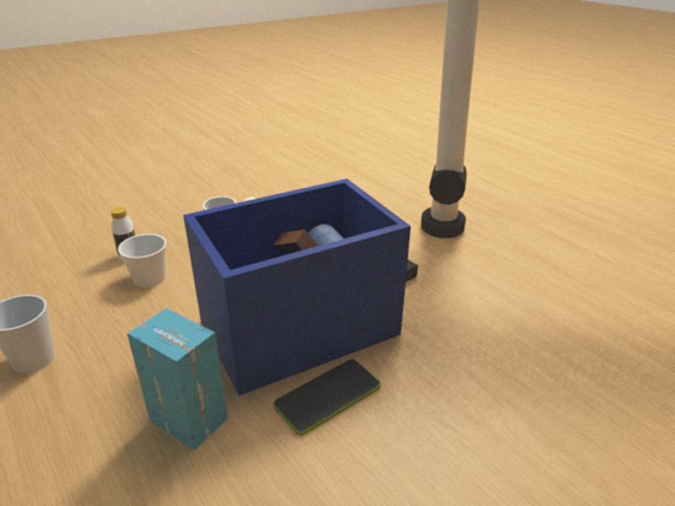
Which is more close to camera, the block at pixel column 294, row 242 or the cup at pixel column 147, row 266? the block
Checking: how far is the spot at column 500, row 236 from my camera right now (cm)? around 123.9 centimeters
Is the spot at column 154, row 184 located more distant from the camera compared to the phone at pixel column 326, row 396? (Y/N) Y
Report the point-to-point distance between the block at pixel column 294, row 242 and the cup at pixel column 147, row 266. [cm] around 33.2 centimeters
